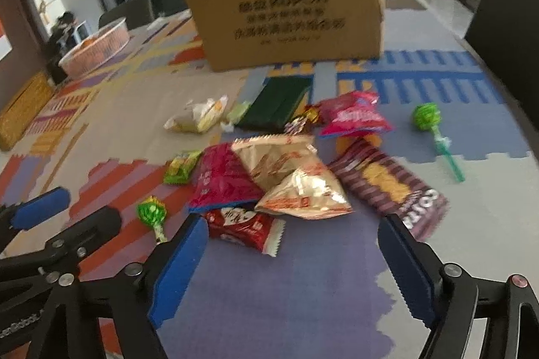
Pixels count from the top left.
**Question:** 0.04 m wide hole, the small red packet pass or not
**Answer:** yes

